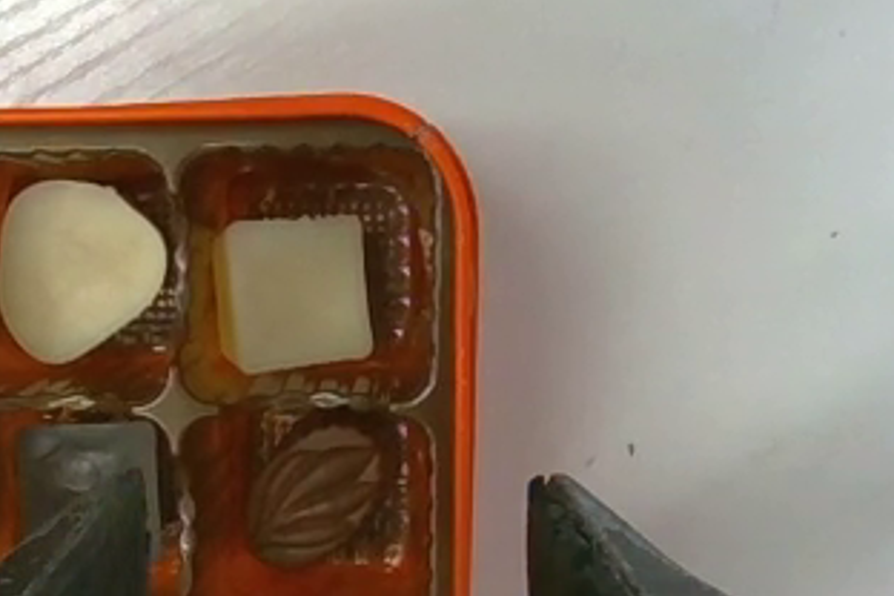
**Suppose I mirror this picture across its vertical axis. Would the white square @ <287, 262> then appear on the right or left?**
right

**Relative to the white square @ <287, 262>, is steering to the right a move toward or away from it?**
away from

